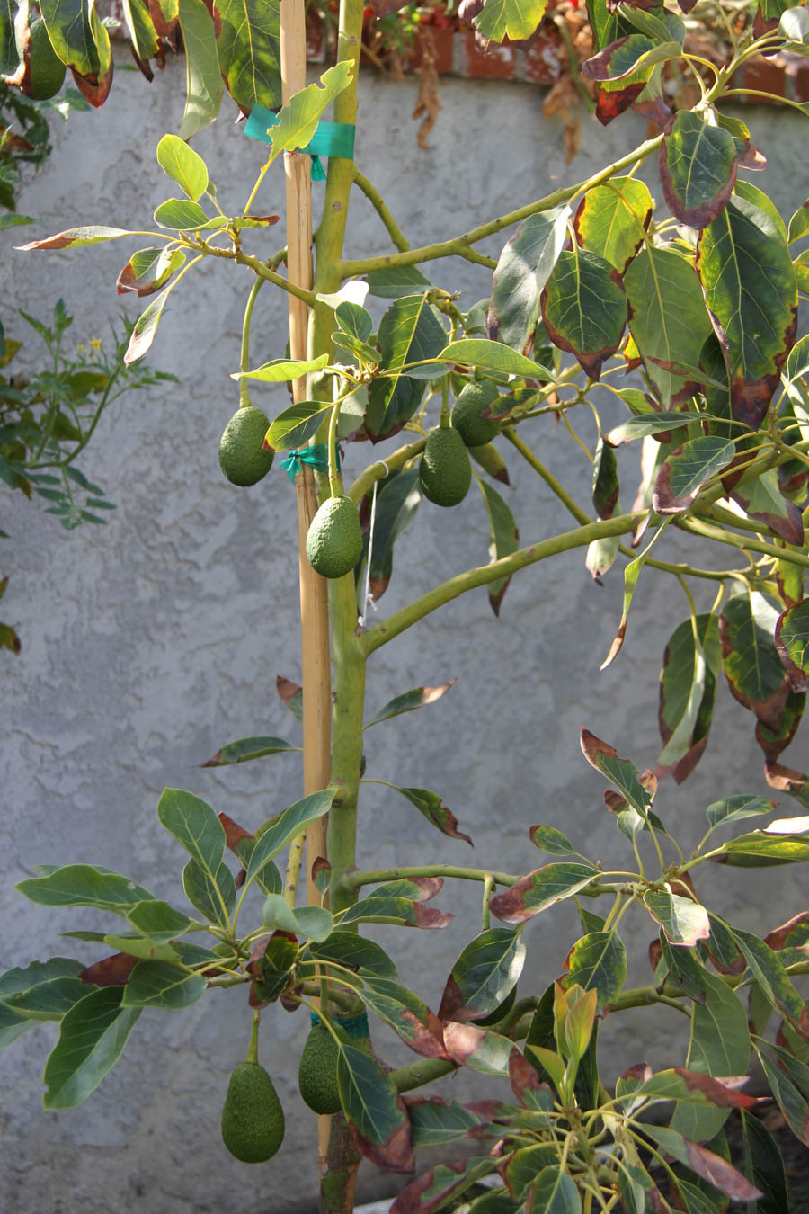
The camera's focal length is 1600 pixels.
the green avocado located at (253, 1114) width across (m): 0.05
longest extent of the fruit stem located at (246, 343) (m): 0.11
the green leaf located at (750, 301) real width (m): 0.07
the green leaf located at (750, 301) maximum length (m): 0.18
